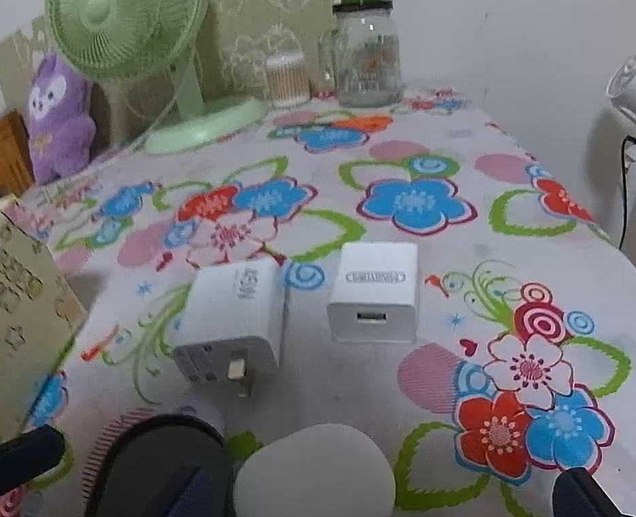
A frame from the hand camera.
distance from camera to the spot at pixel column 606, row 280 ... 0.196m.
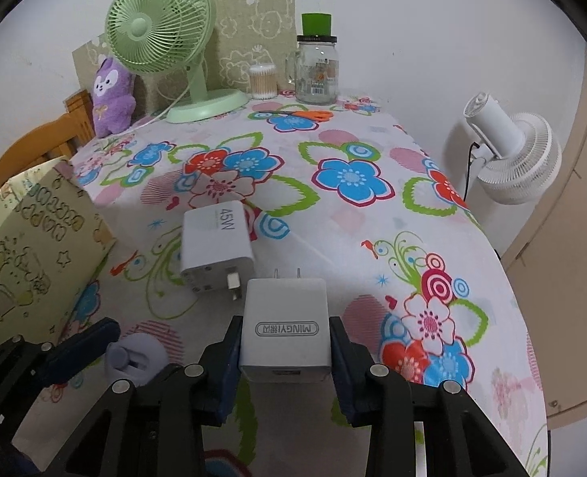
distance from camera to the spot at pixel column 430, row 89 ... 0.488m.
